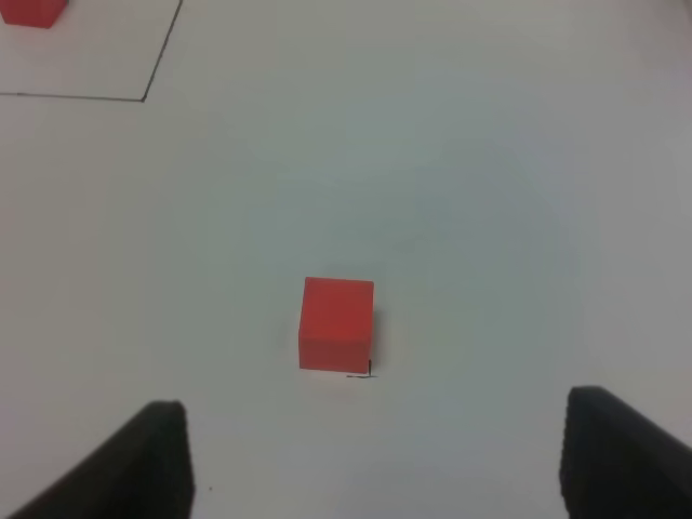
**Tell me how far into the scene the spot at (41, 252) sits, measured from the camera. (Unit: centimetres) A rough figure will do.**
Looks like 43 cm.

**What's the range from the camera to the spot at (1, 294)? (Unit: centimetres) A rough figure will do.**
Looks like 41 cm.

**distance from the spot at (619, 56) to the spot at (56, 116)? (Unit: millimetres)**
It's about 473 mm.

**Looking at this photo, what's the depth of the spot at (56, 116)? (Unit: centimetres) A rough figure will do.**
Depth: 50 cm.

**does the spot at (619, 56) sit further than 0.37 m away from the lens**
Yep.

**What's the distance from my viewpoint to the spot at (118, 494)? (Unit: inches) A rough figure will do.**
Looks like 3 in.

